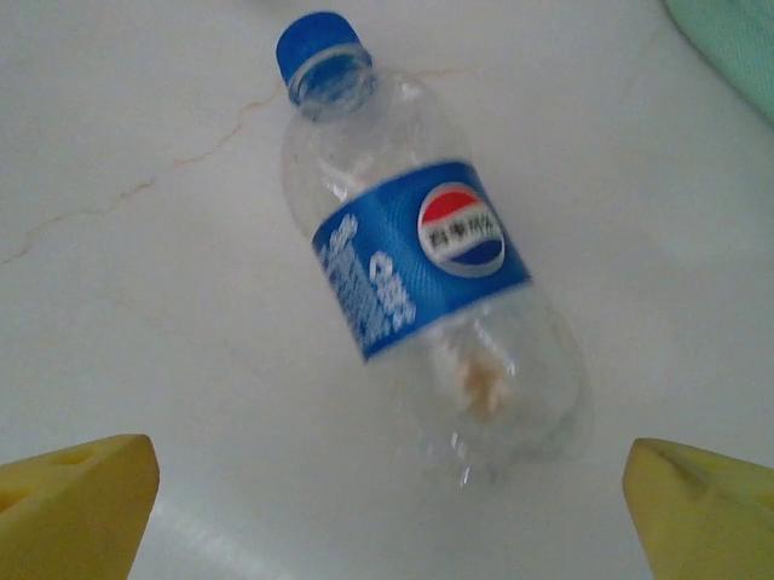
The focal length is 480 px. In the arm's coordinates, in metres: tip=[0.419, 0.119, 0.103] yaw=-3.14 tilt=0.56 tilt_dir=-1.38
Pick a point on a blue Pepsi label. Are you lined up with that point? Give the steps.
Blue Pepsi label: pixel (417, 248)
Spot straight below the gripper: (416, 399)
Offset right in the image ≈ 0.003 m
Offset up in the image ≈ 0.047 m
Image right, in the arm's axes = (cos(yaw), sin(yaw)) = (cos(-3.14), sin(-3.14)) = (-1.000, -0.002)
Image up, in the arm's axes = (-sin(yaw), cos(yaw)) = (0.002, -1.000)
Move = offset right × image right + offset up × image up = 0.003 × (-1.000, -0.002) + 0.047 × (0.002, -1.000) = (-0.003, -0.047) m
Target = tip + move = (0.419, 0.119) + (-0.003, -0.047) = (0.416, 0.072) m
Length of the move = √((-0.003)² + (-0.047)²) = 0.047 m
Lined up (within 0.02 m)? 0.047 ≥ 0.02, so no
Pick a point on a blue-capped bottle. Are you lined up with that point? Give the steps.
Blue-capped bottle: pixel (452, 325)
Spot straight below the gripper: (416, 399)
Offset right in the image ≈ 0.012 m
Offset up in the image ≈ 0.027 m
Image right, in the arm's axes = (cos(yaw), sin(yaw)) = (cos(-3.14), sin(-3.14)) = (-1.000, -0.002)
Image up, in the arm's axes = (-sin(yaw), cos(yaw)) = (0.002, -1.000)
Move = offset right × image right + offset up × image up = 0.012 × (-1.000, -0.002) + 0.027 × (0.002, -1.000) = (-0.012, -0.027) m
Target = tip + move = (0.419, 0.119) + (-0.012, -0.027) = (0.407, 0.092) m
Length of the move = √((-0.012)² + (-0.027)²) = 0.030 m
Lined up (within 0.02 m)? 0.030 ≥ 0.02, so no
